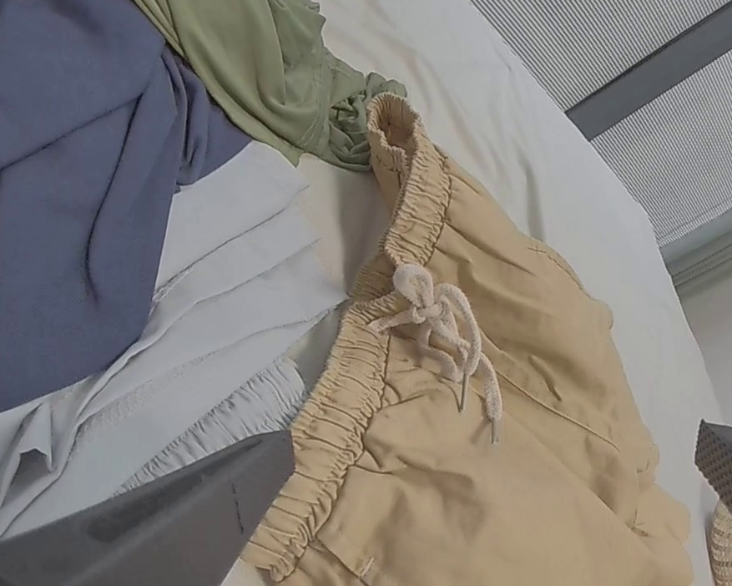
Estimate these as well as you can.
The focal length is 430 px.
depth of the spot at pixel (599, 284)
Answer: 23.2 in
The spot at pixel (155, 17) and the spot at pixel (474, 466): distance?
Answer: 10.3 in
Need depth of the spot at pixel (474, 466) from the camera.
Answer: 7.3 in
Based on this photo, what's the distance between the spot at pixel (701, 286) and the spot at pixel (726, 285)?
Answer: 5.1 in
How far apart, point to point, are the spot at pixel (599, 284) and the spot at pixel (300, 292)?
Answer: 20.5 in
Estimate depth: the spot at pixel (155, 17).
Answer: 7.4 in
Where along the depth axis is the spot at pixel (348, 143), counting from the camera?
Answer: 12.6 in
